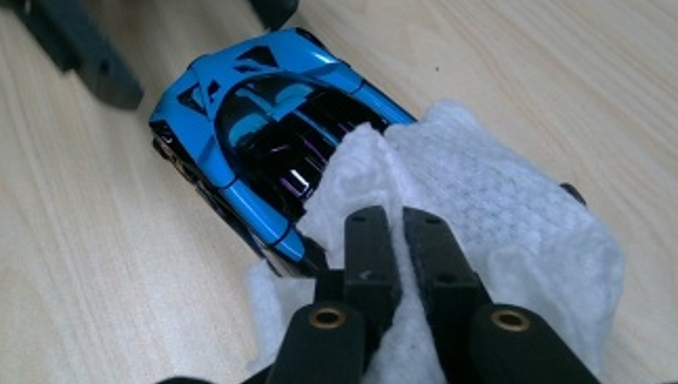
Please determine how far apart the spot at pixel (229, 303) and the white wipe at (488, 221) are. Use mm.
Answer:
around 81 mm
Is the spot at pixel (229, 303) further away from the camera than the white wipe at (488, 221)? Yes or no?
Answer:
yes
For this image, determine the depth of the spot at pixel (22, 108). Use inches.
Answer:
around 7.5 in
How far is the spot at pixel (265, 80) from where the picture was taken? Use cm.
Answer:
around 15.9 cm
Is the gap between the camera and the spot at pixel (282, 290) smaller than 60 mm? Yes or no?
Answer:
no
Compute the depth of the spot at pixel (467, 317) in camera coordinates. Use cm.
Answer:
around 7.4 cm
